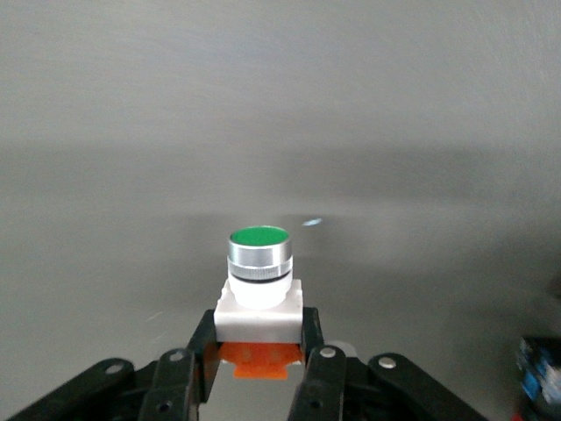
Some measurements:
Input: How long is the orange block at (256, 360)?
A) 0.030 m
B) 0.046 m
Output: A
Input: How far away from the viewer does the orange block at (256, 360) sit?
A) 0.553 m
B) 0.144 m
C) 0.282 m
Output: B
